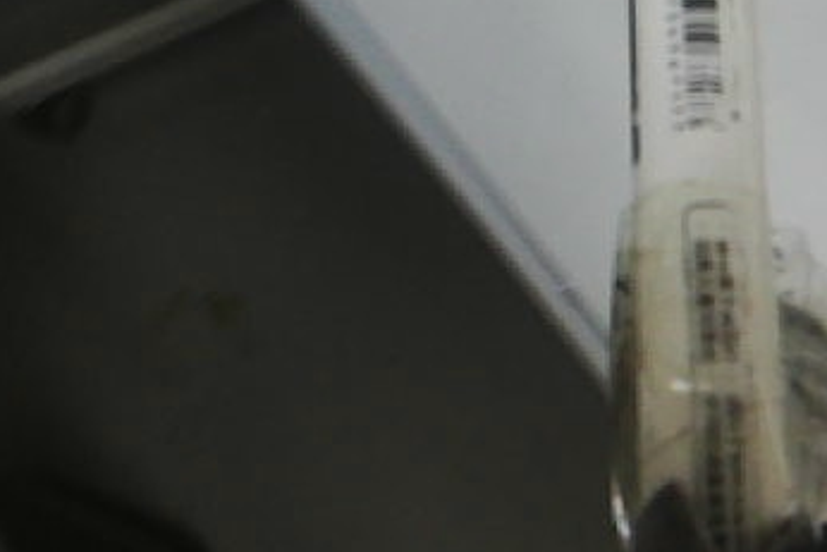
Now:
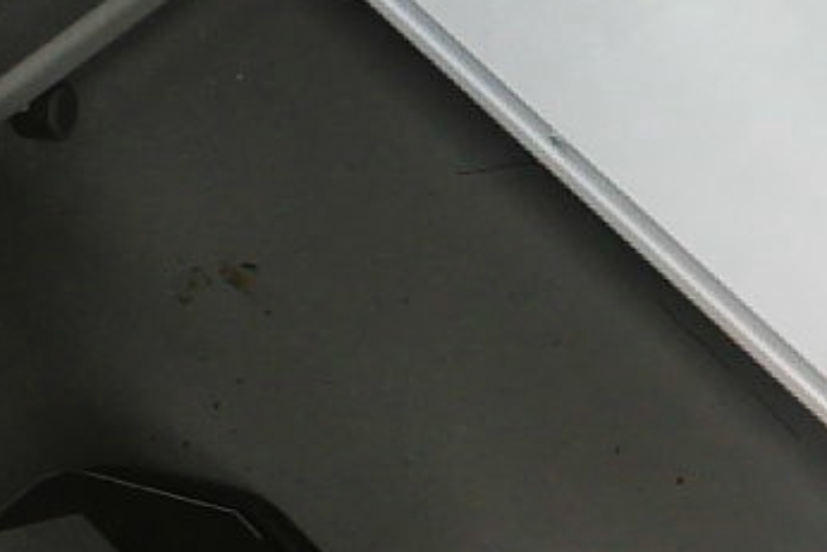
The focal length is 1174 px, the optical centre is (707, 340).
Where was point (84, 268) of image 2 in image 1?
[63, 271]
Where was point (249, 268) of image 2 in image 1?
[234, 299]
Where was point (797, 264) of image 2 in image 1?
hidden
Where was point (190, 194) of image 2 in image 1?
[188, 213]
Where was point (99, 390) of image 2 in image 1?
[51, 401]
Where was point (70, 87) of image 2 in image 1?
[85, 93]
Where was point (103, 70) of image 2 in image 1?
[126, 72]
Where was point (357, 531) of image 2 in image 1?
out of view
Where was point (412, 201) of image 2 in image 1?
[414, 258]
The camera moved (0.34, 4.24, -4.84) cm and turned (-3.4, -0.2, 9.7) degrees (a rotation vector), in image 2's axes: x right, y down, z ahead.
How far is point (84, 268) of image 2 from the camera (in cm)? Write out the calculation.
Match in image 1: (63, 271)
Lens distortion: small
Corrected for the turn = (63, 271) rotated by (3.4, 0.2, -9.7) degrees = (58, 311)
Disparity in y = 311 - 268 = 43 px
Pixels from centre = 311 - 340 = -29 px
Depth = (focal length * move down - pixels from centre * move ahead) / disparity = (1174 * 4.24 - (-29) * (-4.84)) / 43 = (4977.76 - 140.36) / 43 = 4837.4 / 43 = 112.5 cm
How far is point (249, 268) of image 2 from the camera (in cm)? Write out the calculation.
Match in image 1: (234, 299)
Lens distortion: small
Corrected for the turn = (234, 299) rotated by (3.4, 0.2, -9.7) degrees = (232, 310)
Disparity in y = 310 - 268 = 42 px
Pixels from centre = 310 - 340 = -30 px
Depth = (focal length * move down - pixels from centre * move ahead) / disparity = (1174 * 4.24 - (-30) * (-4.84)) / 42 = (4977.76 - 145.2) / 42 = 4832.56 / 42 = 115.1 cm
